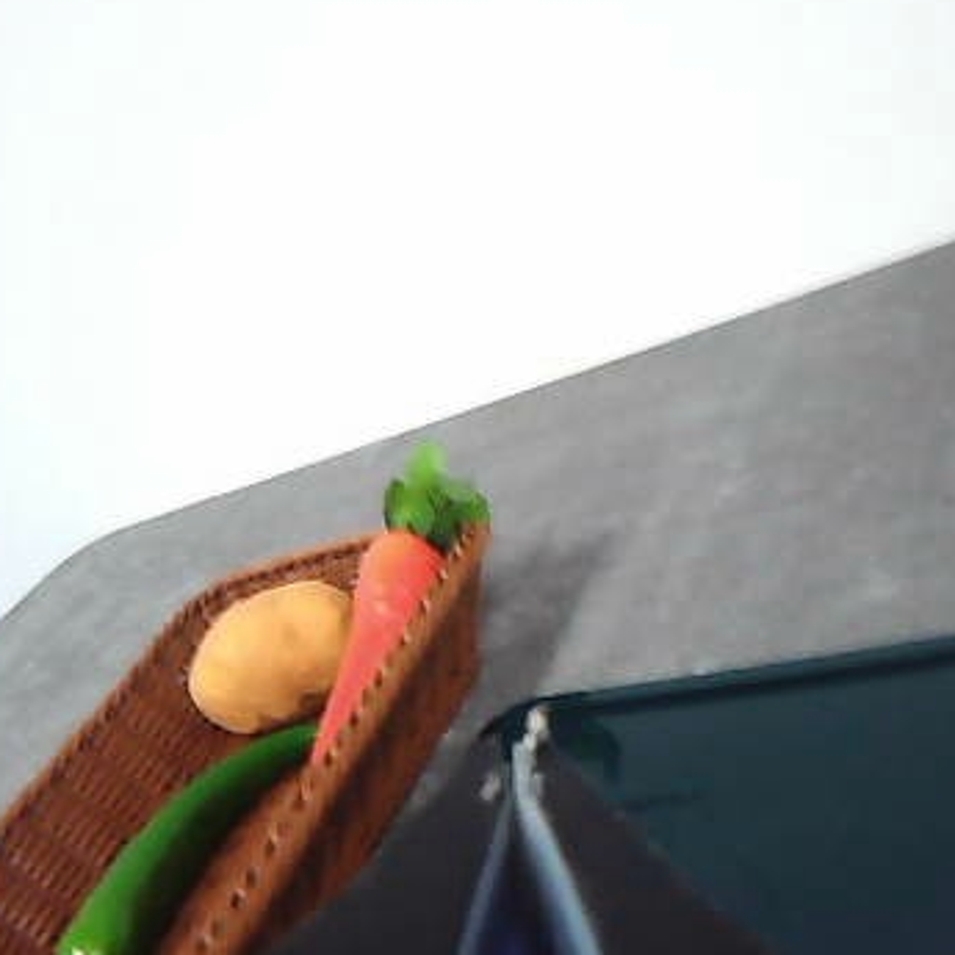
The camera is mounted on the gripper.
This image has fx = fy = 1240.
Looking at this wrist-camera photo, should the end effector go up or down to be pointed right at the pepper?

down

Is the gripper more to the left than the pepper is? Return a boolean.

false

From the fingertips, how far forward (along the gripper axis) is the pepper?

11.3 in

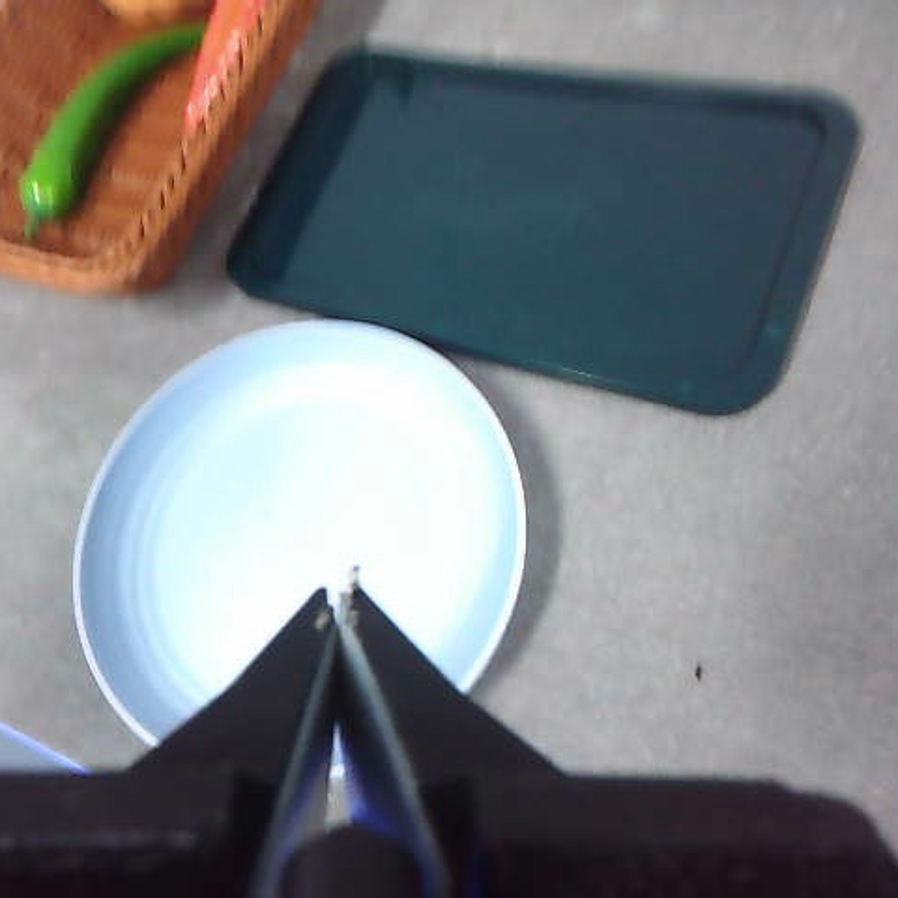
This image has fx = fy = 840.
Looking at this wrist-camera photo, should the end effector go up or down to be pointed right at the pepper at (55,178)?

up

Is the gripper more to the left than the pepper at (55,178) is? Return a boolean.

false

From the fingertips, how far forward (along the gripper axis) is the plate at (317,449)?

10.3 in

